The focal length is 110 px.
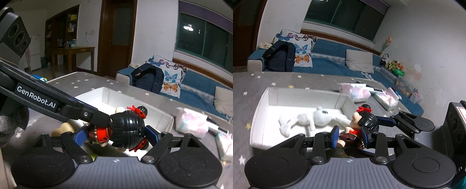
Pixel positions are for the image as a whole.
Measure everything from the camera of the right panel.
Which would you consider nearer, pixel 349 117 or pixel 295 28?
pixel 349 117

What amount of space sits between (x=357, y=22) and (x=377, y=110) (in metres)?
2.765

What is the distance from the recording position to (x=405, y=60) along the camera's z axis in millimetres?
2082

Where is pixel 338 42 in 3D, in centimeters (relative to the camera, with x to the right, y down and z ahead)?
(-24.7, -127.3, 203.5)

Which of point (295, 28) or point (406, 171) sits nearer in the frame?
point (406, 171)

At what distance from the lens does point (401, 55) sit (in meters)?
2.161

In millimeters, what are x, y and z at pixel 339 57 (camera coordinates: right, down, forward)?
(-199, -850, 1928)

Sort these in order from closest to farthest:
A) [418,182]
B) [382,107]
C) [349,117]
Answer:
[418,182] < [349,117] < [382,107]

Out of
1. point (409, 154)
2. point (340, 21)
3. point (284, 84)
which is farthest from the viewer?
point (340, 21)

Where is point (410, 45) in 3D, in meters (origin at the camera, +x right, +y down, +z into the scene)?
(1.348, -1.290, 1.928)

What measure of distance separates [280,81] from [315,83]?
17.1cm

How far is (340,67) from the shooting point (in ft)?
5.847

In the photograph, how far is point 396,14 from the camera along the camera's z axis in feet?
6.617

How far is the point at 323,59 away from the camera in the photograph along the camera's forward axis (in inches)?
68.56

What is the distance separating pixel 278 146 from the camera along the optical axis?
0.064 meters

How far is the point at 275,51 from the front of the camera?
89.3 centimetres

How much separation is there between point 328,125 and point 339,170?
0.289 m

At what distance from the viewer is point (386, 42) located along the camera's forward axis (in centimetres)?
239.6

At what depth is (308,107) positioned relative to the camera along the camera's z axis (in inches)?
14.06

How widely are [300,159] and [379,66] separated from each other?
2.667 meters

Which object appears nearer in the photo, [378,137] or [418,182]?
[418,182]

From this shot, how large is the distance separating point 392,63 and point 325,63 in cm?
156.3

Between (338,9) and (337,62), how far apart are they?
1464mm
